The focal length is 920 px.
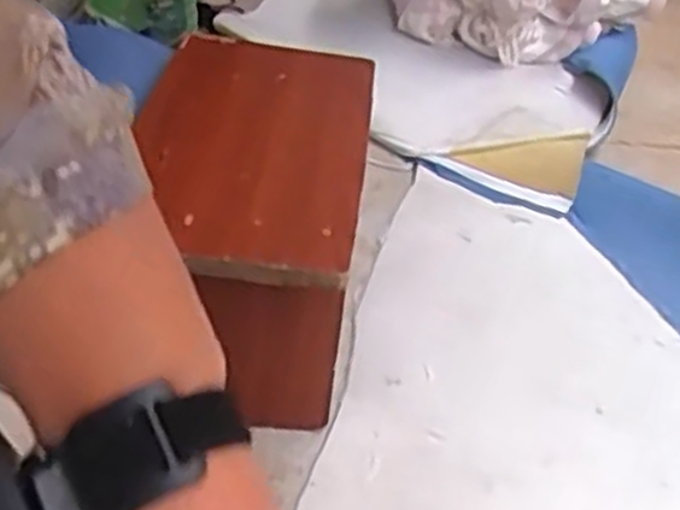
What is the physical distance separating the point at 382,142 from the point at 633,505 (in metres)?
0.714

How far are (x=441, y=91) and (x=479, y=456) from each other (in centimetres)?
78.6

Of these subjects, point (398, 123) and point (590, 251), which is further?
point (398, 123)

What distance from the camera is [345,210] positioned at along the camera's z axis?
85.8 centimetres

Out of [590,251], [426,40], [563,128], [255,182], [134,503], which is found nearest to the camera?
[134,503]

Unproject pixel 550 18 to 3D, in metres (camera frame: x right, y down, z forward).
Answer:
(0.378, -0.425, 1.599)

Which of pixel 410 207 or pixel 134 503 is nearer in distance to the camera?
pixel 134 503

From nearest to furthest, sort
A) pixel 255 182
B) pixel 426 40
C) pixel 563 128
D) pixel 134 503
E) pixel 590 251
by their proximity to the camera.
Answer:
pixel 134 503 → pixel 255 182 → pixel 590 251 → pixel 563 128 → pixel 426 40

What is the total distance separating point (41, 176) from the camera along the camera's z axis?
0.313 metres

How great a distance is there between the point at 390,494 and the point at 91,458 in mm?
671

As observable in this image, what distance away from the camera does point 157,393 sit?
0.309 m

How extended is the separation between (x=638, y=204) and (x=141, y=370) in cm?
111.3

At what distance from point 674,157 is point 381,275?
0.595 m

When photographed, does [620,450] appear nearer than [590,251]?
Yes

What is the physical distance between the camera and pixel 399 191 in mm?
1353

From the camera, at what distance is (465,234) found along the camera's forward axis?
4.163 feet

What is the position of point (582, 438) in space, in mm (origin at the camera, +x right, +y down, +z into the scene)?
(263, 196, 987)

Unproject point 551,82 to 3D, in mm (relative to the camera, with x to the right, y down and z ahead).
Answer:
(377, -307, 1591)

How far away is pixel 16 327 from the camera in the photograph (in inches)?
12.33

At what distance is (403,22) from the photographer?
5.624 feet

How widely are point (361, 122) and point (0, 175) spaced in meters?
0.711

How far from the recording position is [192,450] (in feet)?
0.995

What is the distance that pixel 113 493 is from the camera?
0.301 metres
